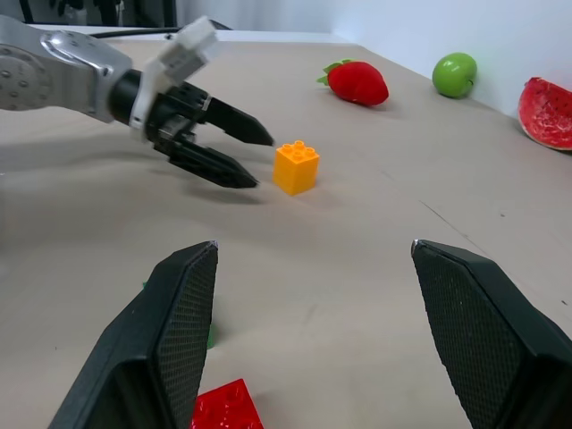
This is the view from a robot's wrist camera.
<question>How far is pixel (x=316, y=178) located from the red cube @ (x=224, y=407)?</question>
<answer>Around 27.5 cm.</answer>
